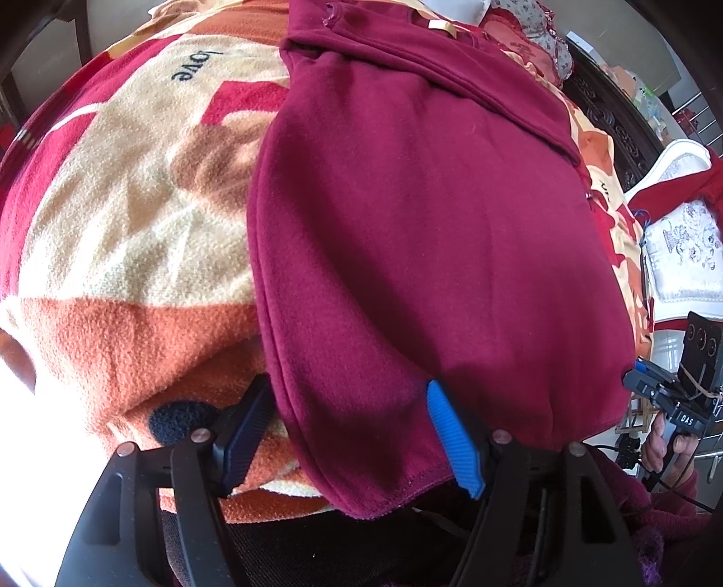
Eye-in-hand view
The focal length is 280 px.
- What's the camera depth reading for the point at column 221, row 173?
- 12.4 cm.
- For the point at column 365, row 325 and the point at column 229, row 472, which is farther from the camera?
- The point at column 365, row 325.
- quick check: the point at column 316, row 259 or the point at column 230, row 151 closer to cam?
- The point at column 316, row 259.
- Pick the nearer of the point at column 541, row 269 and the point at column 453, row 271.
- The point at column 453, row 271.
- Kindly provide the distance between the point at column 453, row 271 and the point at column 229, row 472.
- 13.0 cm.
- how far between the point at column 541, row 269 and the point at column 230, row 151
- 21.5 cm.
